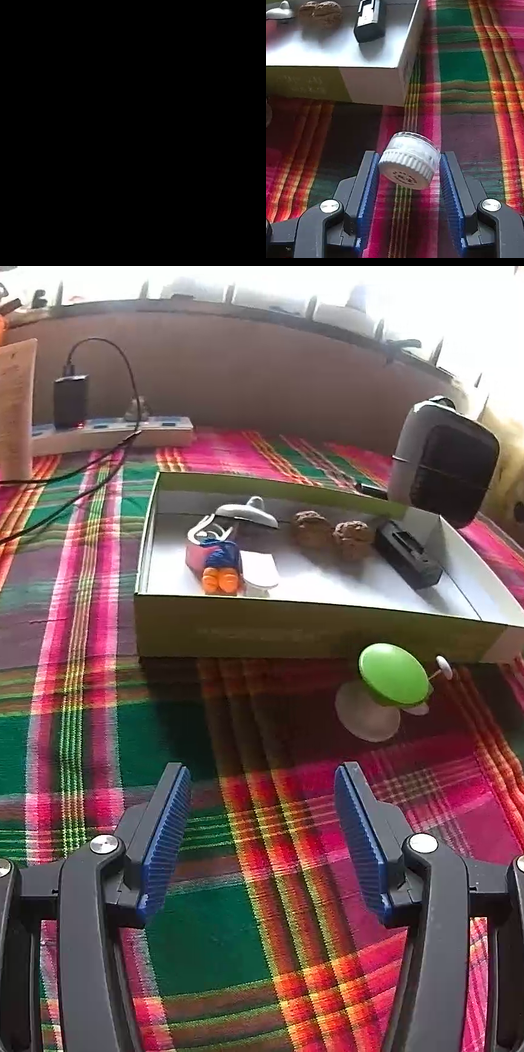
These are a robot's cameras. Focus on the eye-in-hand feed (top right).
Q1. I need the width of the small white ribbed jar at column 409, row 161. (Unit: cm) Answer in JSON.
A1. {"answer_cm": 2.5}

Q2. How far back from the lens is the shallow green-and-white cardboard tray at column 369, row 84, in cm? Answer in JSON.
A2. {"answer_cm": 15.6}

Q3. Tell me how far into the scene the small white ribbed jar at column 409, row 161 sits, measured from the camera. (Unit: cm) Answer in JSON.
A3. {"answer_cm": 10.4}

